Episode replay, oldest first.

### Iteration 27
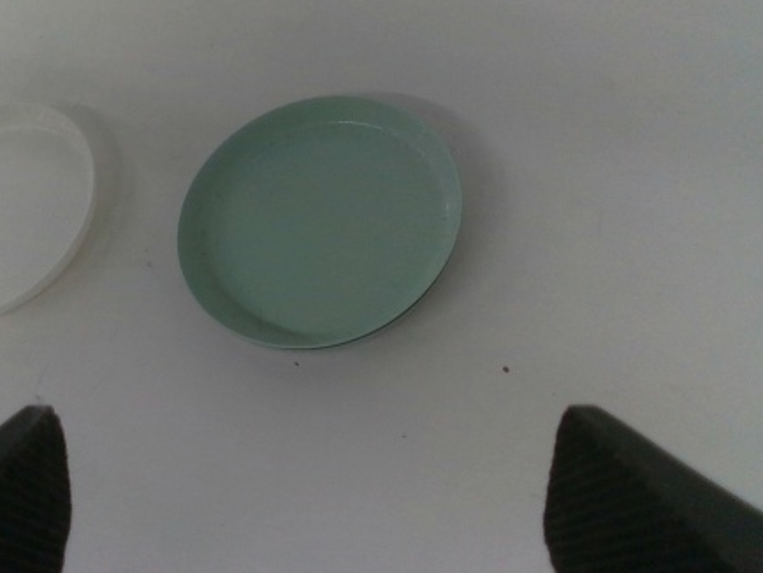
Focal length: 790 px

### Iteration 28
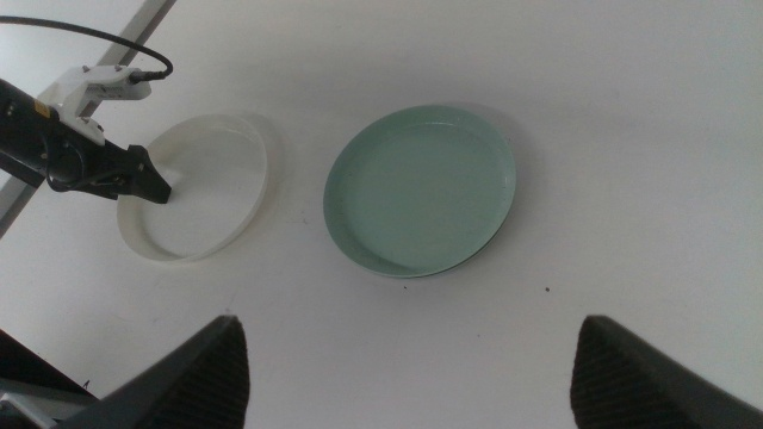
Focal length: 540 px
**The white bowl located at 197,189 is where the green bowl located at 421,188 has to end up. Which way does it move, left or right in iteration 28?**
left

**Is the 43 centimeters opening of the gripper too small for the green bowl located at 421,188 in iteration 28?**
no

